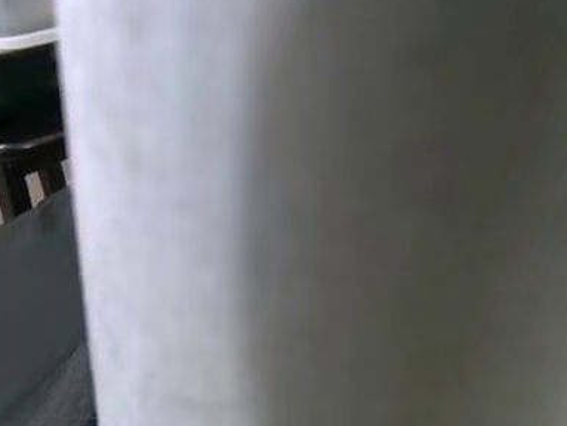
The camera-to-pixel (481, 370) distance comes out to 55 millimetres.
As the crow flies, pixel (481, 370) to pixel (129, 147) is 37 millimetres.
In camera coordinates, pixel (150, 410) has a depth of 60 millimetres.
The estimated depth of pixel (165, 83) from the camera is 49 millimetres.
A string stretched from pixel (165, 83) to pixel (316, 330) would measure 25 millimetres.
